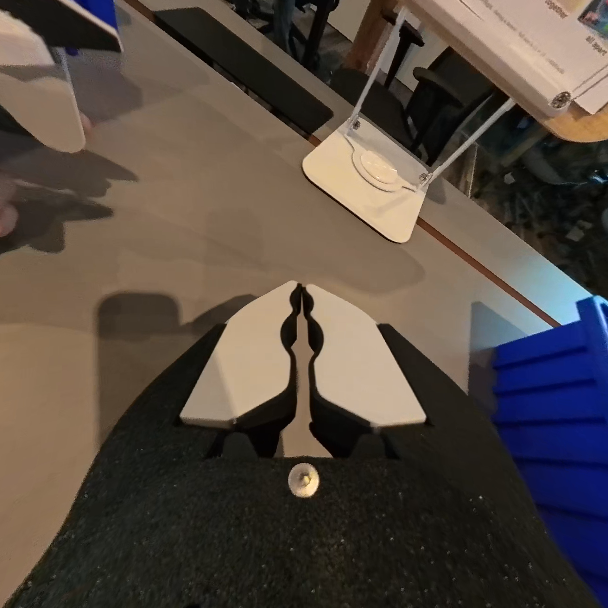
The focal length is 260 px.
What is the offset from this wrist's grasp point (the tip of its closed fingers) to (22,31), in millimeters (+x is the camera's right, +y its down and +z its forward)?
(-79, -67, -71)

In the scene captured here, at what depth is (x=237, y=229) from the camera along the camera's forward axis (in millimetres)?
240

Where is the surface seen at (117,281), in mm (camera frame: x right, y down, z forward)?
(-133, -16, 181)

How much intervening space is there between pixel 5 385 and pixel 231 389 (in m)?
0.16

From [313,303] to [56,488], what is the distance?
0.16 meters

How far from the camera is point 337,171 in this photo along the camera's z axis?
1.103 feet

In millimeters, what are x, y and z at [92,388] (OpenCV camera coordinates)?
(-125, 50, 151)

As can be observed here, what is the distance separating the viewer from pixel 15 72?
0.11 meters

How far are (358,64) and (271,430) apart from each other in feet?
8.53

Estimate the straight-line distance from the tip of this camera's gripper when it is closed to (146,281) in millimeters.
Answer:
125

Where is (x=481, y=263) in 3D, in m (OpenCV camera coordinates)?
(0.268, -0.061, 0.386)

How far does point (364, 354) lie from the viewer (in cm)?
8.2

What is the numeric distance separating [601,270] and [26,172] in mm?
3925

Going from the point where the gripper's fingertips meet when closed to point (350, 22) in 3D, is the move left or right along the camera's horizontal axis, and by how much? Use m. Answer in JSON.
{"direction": "right", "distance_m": 0.504}

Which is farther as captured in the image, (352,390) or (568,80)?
(568,80)

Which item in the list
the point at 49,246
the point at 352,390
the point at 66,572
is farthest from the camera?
the point at 49,246

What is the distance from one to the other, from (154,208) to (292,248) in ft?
0.41

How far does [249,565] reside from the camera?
3.9cm

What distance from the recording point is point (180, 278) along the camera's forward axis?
19.9cm

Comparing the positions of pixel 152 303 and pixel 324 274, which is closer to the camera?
pixel 152 303

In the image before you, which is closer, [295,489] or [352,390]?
[295,489]

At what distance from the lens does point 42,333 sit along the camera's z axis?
6.02 inches

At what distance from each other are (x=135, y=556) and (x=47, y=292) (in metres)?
0.19

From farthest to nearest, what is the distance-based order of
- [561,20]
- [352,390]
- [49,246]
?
1. [561,20]
2. [49,246]
3. [352,390]

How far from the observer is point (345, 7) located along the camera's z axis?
267.1 cm

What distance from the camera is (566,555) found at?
0.17 meters

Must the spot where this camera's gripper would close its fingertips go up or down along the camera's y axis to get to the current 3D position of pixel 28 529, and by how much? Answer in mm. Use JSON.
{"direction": "down", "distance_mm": 116}
